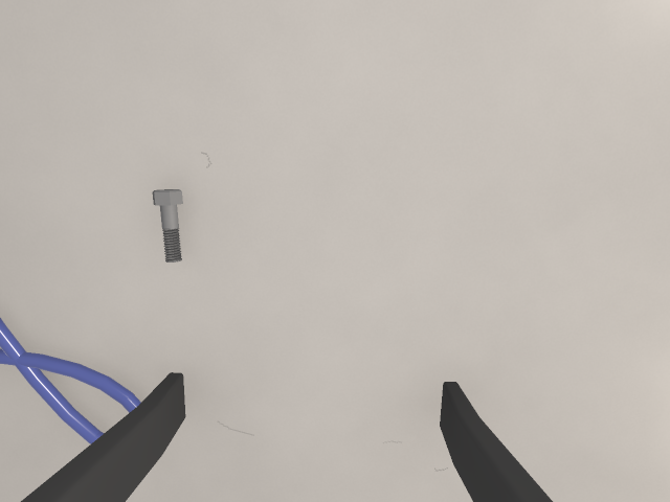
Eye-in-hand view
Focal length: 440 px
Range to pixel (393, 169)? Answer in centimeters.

16.0

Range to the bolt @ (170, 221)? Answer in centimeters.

15.9

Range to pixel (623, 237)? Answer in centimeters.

16.2

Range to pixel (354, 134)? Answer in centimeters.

15.8

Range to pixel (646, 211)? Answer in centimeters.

16.0

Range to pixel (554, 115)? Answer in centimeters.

15.5

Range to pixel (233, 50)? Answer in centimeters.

15.4

